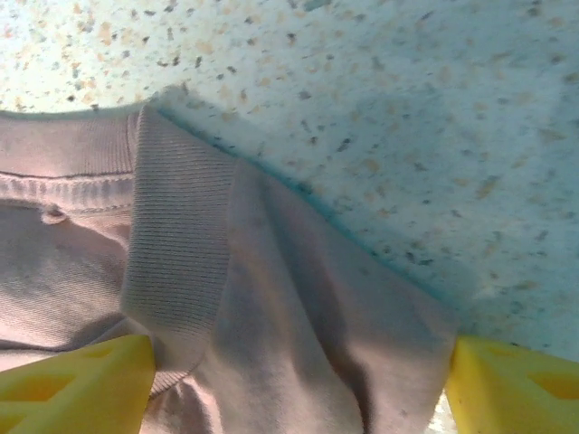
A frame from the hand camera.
**How far into the scene is the surface at (x=425, y=47), counting from the camera? Reply in plain English.**
The surface at (x=425, y=47) has a depth from the camera of 0.079 m.

**Can you tell how far the surface at (x=500, y=248) is from the camera? Reply in plain English.**
In this image, the depth of the surface at (x=500, y=248) is roughly 0.084 m.

**In this picture, how far from the camera is the surface at (x=153, y=201)? Reply in plain English.**
The image puts the surface at (x=153, y=201) at a depth of 0.091 m.

**quick q: the surface at (x=193, y=143) under 0.2 m from the cam? Return a boolean.**
True

**Give the depth of the surface at (x=473, y=253) relative to the camera. Reply in plain English.**
In this image, the depth of the surface at (x=473, y=253) is roughly 0.086 m.

